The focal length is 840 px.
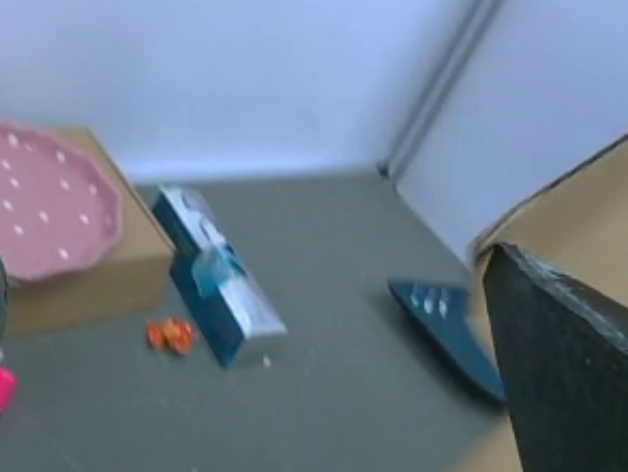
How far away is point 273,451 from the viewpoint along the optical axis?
67.8 cm

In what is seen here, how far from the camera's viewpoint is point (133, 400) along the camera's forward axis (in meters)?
0.655

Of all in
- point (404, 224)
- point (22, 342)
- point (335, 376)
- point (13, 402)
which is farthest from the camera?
point (404, 224)

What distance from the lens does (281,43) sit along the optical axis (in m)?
0.898

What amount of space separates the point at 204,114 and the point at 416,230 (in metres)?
0.307

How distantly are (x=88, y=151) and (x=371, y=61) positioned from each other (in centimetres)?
39.0

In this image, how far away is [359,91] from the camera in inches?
40.57

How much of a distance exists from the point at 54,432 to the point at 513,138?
26.00 inches

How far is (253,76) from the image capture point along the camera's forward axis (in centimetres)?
90.7

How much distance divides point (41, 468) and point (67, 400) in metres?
0.063

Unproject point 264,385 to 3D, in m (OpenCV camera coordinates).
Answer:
(-0.044, 0.126, 0.729)

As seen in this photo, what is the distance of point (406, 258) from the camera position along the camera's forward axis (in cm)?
98.2

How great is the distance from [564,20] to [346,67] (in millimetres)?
253

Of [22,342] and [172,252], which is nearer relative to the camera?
[22,342]

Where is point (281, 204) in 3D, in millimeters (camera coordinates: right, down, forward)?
(-38, -37, 961)

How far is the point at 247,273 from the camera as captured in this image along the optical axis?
76.7 cm

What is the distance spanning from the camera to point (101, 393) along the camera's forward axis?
64.6cm

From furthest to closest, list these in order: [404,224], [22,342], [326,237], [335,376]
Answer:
[404,224]
[326,237]
[335,376]
[22,342]

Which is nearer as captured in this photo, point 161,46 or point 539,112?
point 161,46

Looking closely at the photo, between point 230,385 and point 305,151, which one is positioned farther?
point 305,151

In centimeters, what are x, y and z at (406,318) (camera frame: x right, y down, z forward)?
(9.3, 8.3, 89.1)

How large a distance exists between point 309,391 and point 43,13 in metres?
0.404

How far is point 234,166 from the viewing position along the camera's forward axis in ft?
3.185
